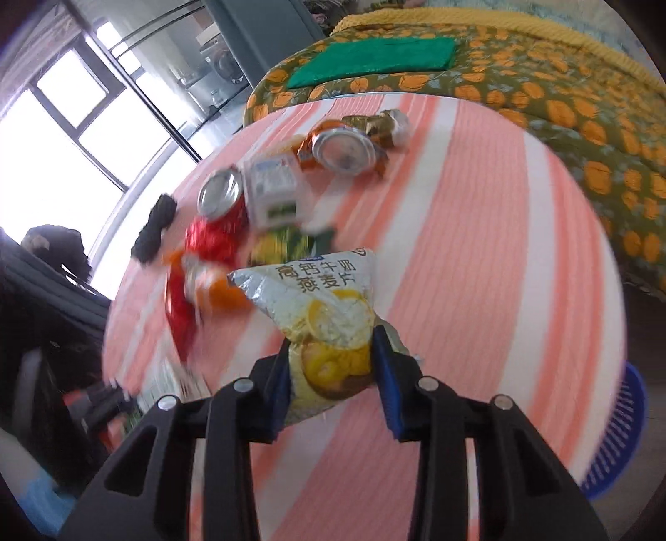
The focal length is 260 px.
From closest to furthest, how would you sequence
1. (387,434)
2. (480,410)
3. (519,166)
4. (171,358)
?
(480,410) → (387,434) → (519,166) → (171,358)

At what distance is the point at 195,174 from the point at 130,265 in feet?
0.683

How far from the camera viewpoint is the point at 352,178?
0.807 ft

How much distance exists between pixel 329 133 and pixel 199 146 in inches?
95.57

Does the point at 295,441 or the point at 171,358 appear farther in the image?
the point at 171,358

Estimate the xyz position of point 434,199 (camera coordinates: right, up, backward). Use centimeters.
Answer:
(8.6, 6.5, -20.1)

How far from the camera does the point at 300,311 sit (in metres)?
0.103

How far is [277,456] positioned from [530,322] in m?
0.197

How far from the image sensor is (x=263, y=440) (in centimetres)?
6.3

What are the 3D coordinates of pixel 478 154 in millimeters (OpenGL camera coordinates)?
(146, 123, -208)

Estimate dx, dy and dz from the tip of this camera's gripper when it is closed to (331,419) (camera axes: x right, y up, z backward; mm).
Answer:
(-3, -58, -21)

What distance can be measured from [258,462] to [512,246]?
0.817ft

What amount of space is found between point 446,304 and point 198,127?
1935 mm

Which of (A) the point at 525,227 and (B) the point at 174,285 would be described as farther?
(B) the point at 174,285

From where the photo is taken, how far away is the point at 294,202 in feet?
0.707

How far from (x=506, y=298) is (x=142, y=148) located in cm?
344.8

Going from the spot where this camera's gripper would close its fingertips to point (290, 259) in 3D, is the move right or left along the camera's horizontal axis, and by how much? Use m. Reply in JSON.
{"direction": "left", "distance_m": 0.036}

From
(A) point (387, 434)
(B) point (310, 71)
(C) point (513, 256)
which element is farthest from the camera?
(B) point (310, 71)

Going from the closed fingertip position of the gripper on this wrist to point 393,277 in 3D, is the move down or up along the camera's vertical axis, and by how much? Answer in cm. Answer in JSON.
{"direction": "up", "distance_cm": 3.5}

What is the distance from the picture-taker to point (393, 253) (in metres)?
0.191

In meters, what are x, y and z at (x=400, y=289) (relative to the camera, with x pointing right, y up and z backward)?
(0.047, -0.009, -0.177)

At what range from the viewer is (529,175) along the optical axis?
0.578 feet

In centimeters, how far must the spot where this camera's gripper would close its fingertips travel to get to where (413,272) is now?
8.5

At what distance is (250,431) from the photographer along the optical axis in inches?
2.46

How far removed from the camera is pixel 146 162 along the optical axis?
7.321 ft

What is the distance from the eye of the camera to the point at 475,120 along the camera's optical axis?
23.1 cm

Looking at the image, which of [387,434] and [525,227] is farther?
[525,227]
